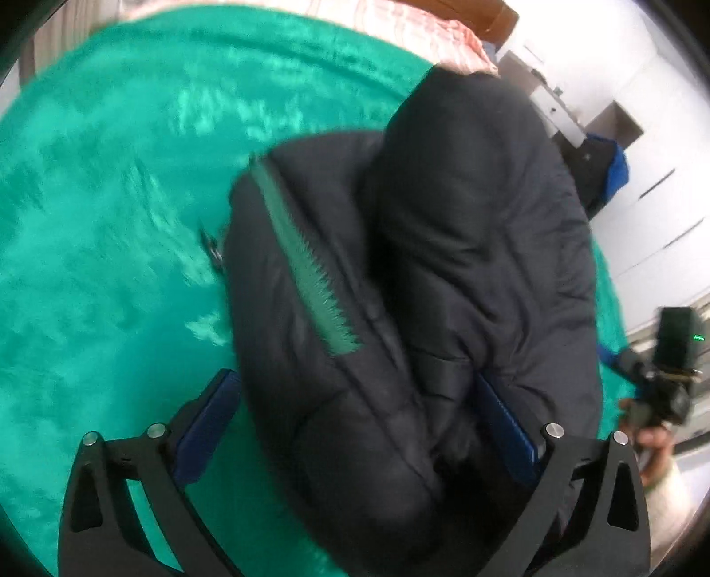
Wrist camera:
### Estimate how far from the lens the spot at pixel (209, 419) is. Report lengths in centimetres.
The depth is 7.6 centimetres.

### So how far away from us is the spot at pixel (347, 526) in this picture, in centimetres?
Somewhere near 6.6 centimetres.

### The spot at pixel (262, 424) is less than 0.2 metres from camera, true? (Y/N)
Y.

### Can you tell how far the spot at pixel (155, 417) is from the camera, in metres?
It's 0.098 metres away.

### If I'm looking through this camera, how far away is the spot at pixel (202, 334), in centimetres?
That's 12.4 centimetres.

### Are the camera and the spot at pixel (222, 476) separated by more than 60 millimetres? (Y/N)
Y.

